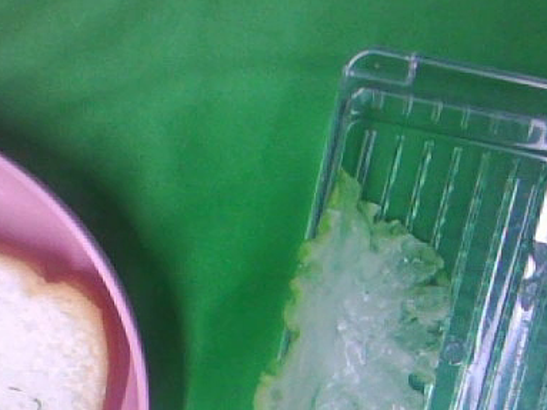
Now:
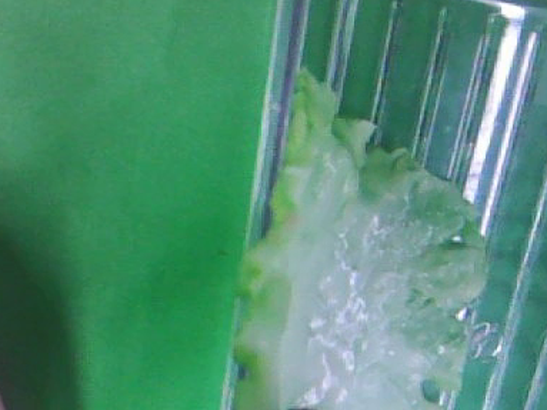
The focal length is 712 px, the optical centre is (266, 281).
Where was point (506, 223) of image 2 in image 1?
[466, 273]
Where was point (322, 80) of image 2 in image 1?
[352, 176]
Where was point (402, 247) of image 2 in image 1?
[396, 282]
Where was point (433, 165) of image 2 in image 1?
[417, 232]
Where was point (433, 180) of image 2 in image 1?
[416, 241]
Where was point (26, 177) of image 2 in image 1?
[172, 222]
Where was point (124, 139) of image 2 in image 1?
[233, 203]
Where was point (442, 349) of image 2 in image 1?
[422, 352]
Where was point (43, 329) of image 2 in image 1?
[169, 318]
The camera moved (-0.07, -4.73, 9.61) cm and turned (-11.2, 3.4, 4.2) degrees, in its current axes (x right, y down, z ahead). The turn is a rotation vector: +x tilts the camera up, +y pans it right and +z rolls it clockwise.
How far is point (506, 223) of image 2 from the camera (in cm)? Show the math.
In image 1: (466, 273)
Lens distortion: small
Corrected for the turn = (466, 273) rotated by (11.2, -3.4, -4.2) degrees = (419, 120)
Disparity in y = 120 - 223 = -103 px
Pixels from centre = 120 - 281 = -161 px
Depth = (focal length * move down - pixels from centre * move ahead) / disparity = (712 * (-4.73) - (-161) * 9.61) / (-103) = (-3367.76 - (-1547.21)) / (-103) = -1820.55 / (-103) = 17.7 cm
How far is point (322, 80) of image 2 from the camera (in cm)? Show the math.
In image 1: (352, 176)
Lens distortion: small
Corrected for the turn = (352, 176) rotated by (11.2, -3.4, -4.2) degrees = (299, 24)
Disparity in y = 24 - 80 = -56 px
Pixels from centre = 24 - 281 = -257 px
Depth = (focal length * move down - pixels from centre * move ahead) / disparity = (712 * (-4.73) - (-257) * 9.61) / (-56) = (-3367.76 - (-2469.77)) / (-56) = -897.99 / (-56) = 16.0 cm
